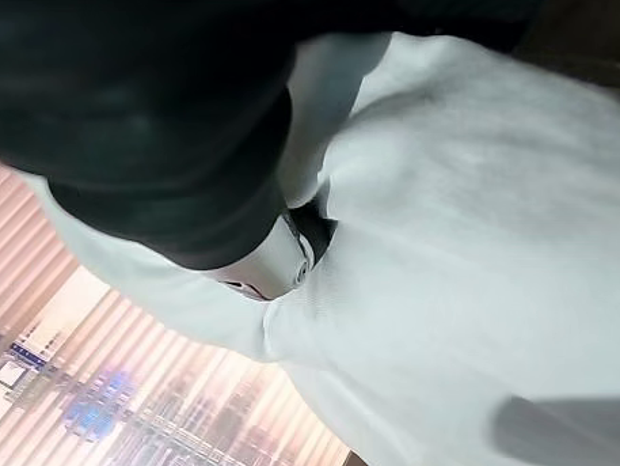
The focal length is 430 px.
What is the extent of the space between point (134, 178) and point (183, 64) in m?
0.018

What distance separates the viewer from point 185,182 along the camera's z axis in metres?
0.069

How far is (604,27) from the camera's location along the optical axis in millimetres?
123

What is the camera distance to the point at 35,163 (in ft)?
0.219

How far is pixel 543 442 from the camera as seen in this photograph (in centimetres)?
11.6

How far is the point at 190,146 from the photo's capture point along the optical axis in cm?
6.5

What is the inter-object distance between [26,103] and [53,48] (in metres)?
0.013

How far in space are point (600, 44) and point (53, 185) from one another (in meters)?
0.140

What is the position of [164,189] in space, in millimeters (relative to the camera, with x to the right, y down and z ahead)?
(-23, -7, 70)

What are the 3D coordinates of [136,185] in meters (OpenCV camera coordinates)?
(-0.027, -0.007, 0.068)

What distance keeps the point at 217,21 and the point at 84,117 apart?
22 millimetres

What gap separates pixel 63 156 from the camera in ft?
0.212

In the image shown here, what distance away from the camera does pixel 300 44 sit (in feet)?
0.282

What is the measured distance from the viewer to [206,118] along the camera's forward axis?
65mm

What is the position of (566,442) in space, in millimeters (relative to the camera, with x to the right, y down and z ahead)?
(72, 58, 113)

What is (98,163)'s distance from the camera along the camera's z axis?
64 mm
